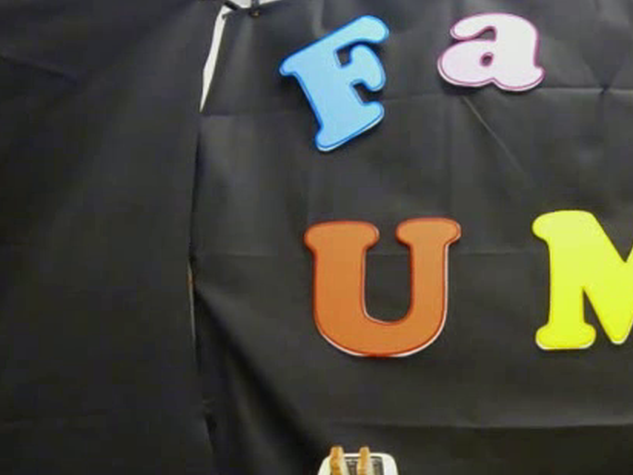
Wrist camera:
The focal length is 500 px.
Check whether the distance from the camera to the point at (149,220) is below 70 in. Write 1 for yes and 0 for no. 1
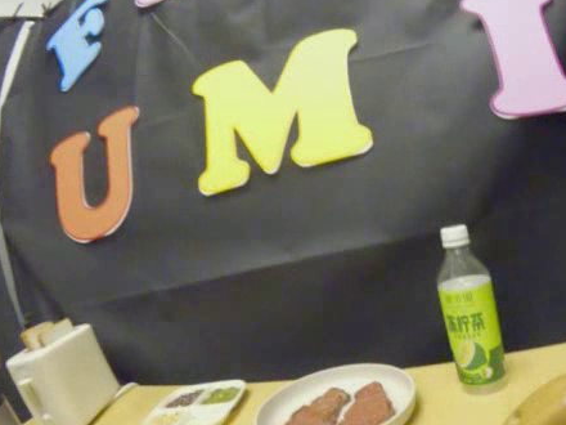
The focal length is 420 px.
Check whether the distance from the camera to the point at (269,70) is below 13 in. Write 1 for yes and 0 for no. 0
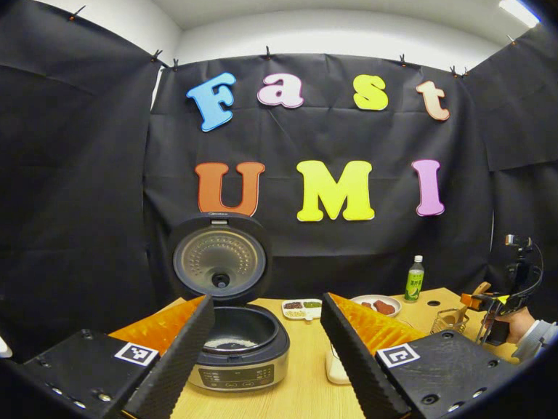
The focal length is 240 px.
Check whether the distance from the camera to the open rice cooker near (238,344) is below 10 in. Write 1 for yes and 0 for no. 0
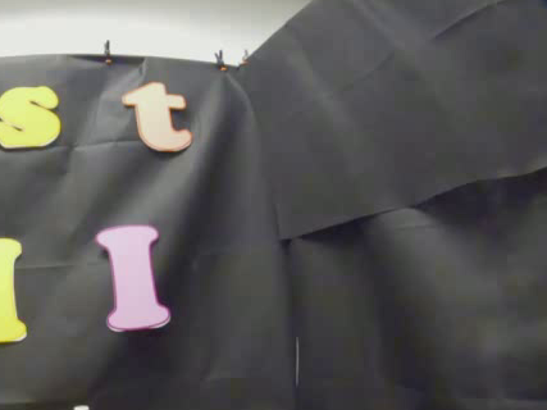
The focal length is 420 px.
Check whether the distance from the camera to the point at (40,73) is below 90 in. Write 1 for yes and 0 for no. 1
